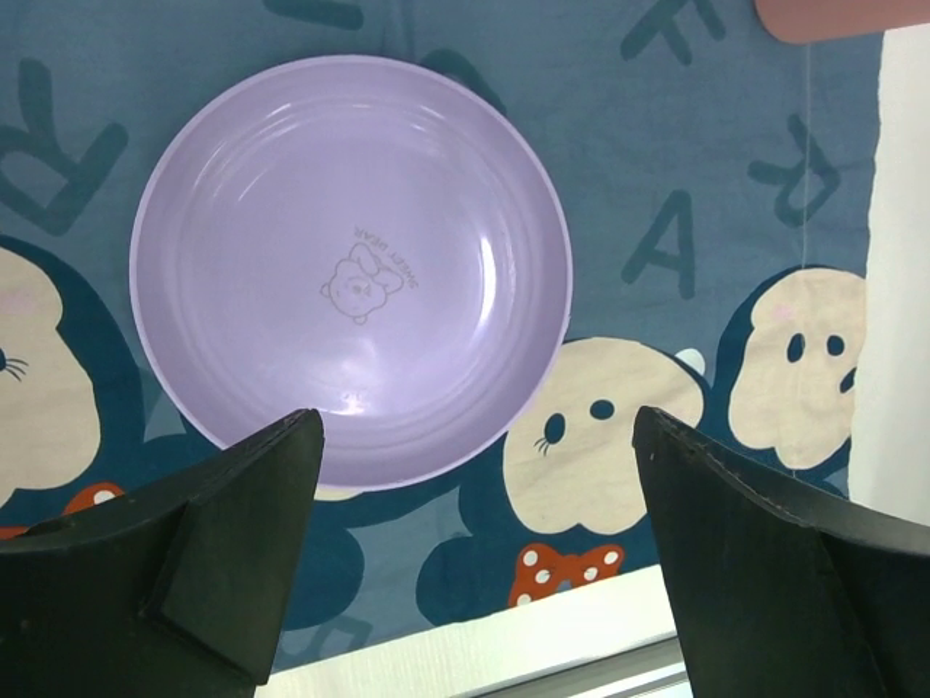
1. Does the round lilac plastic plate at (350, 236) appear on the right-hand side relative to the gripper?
No.
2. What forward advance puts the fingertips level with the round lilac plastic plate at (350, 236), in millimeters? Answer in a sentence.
In the gripper's forward direction, the gap from the tips to the round lilac plastic plate at (350, 236) measures 136 mm.
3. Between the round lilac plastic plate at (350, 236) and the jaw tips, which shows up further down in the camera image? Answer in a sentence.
In the camera image, the jaw tips appear further down.
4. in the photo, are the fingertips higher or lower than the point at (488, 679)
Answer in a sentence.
In the photo, the fingertips appear higher than the point at (488, 679).
